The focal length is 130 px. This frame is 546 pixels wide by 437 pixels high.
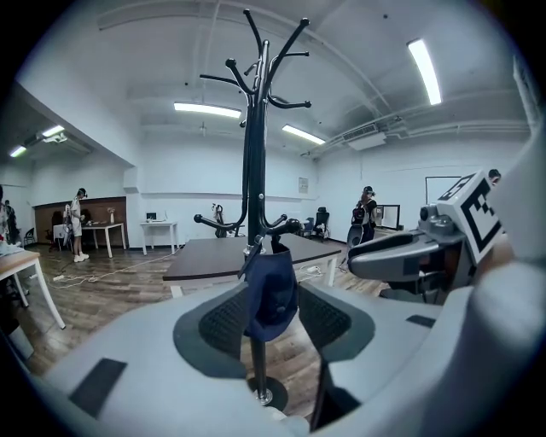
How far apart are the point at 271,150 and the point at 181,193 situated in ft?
9.644

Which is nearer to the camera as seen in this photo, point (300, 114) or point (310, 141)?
point (300, 114)

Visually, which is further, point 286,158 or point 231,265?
point 286,158

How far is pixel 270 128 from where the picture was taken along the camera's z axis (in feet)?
10.306

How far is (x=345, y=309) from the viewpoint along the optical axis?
5.0 cm

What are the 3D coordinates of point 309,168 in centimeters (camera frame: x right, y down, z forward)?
(129.8, -179.6, 439.6)

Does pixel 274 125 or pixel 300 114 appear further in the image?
pixel 274 125

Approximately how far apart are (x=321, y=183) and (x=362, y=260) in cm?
469.1

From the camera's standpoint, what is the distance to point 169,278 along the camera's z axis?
1.573ft

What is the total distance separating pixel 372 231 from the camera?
198.9 cm

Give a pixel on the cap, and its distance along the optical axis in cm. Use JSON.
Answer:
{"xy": [271, 290], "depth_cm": 19.5}

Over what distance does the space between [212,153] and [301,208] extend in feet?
11.016

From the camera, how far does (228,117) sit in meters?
2.560

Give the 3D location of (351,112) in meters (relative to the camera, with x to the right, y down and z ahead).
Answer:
(1.800, -2.459, 2.202)

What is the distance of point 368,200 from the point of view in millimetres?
1968

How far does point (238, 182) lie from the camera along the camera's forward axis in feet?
11.963

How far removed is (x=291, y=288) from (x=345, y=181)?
414.8 centimetres

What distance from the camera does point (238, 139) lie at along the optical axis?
3.451 metres
